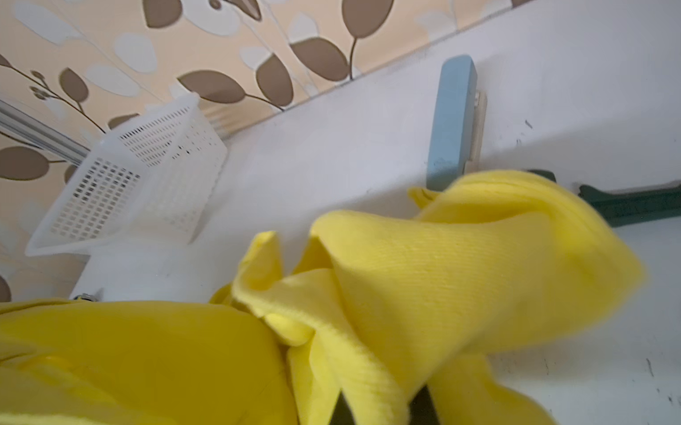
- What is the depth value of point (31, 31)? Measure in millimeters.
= 557
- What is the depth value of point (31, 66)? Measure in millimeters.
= 615
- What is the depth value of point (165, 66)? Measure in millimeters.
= 576
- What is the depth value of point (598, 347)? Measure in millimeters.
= 187
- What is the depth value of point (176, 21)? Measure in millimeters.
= 504
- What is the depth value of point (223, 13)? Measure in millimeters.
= 482
